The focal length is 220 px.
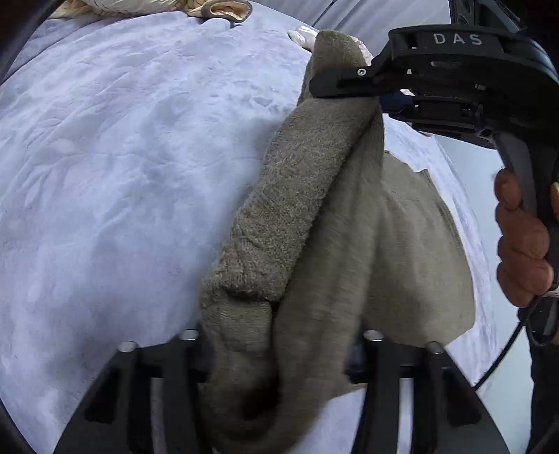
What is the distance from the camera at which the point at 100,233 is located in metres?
0.079

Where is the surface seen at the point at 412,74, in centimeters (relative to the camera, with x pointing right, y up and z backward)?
(6.6, 8.2, -6.9)

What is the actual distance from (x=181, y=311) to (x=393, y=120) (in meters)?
0.545

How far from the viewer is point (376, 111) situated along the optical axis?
10.0cm

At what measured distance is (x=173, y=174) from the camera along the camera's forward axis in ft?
0.373

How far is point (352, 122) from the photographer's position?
0.322 ft

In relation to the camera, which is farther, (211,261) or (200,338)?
(211,261)

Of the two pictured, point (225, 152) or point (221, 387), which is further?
point (225, 152)

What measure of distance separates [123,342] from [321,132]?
138 millimetres

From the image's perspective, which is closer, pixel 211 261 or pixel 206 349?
pixel 206 349

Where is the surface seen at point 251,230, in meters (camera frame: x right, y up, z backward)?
(-0.012, 0.003, -0.089)

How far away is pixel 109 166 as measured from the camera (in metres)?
0.091

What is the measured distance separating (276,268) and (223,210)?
0.181ft

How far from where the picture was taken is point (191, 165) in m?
0.123

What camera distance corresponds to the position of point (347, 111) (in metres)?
0.098

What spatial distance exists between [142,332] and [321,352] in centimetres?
8.0

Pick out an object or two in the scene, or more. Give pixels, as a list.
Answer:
- olive-brown knitted sweater (314, 217)

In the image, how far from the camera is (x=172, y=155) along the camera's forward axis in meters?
0.117
